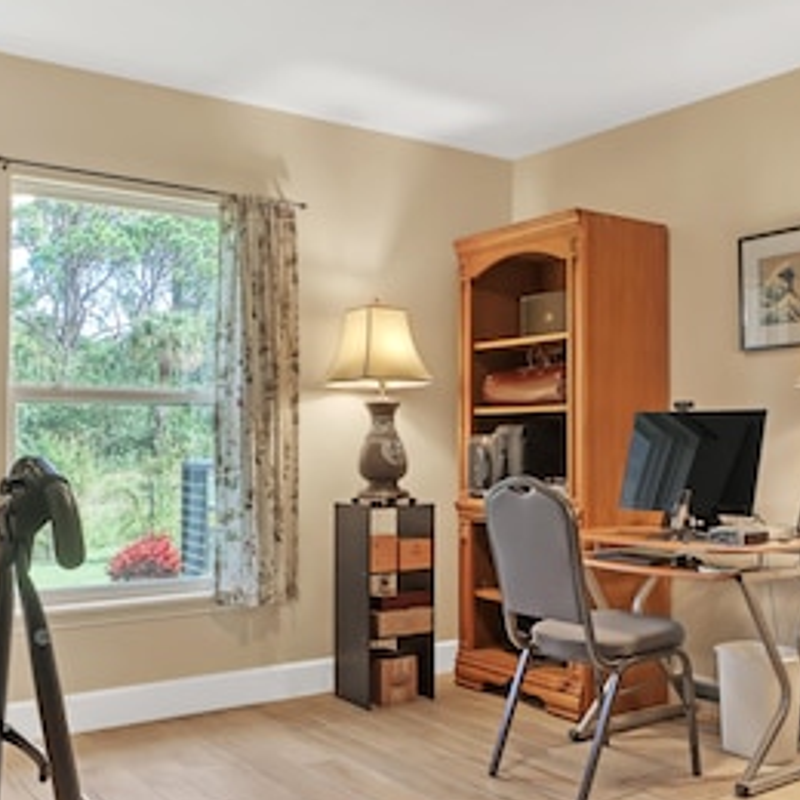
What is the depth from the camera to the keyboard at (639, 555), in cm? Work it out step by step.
Opposite edges: (594, 550), (699, 563)
Real size across the view ≈ 36.2 cm
Size in pixels = √((699 − 594)² + (563 − 550)²) = 106 px
Focal length ≈ 1070 px
Distance = focal length × real size ÷ size in pixels = 1070 × 36.2 ÷ 106 = 365.4 cm
